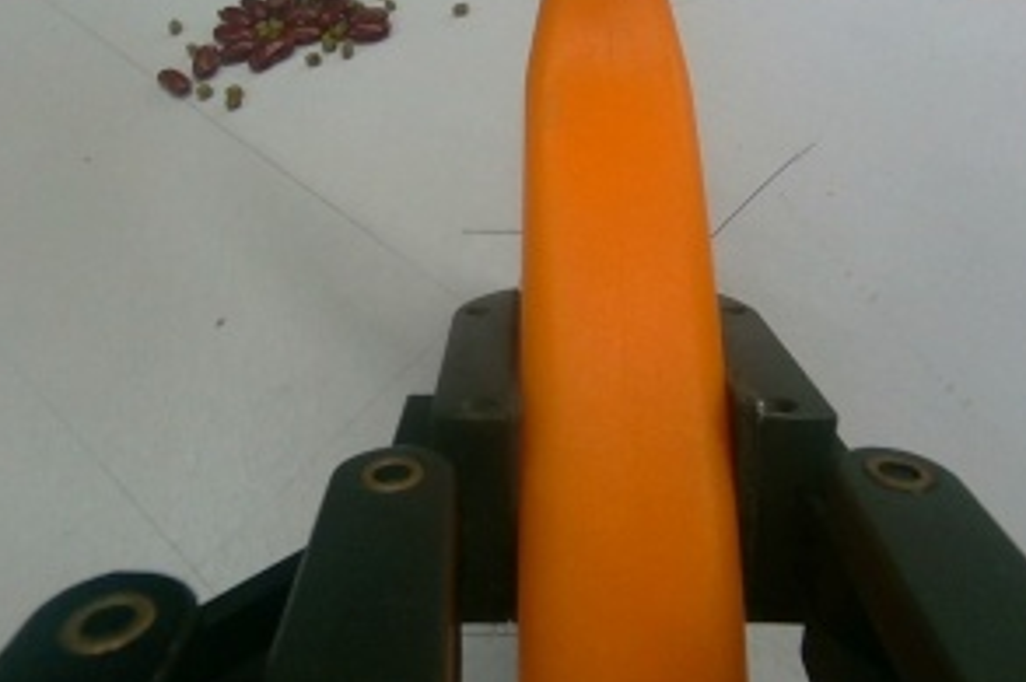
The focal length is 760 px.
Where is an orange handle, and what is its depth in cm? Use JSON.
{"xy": [628, 596], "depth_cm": 7.2}
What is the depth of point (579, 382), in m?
0.084
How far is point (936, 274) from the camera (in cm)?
20.7
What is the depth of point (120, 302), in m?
0.213
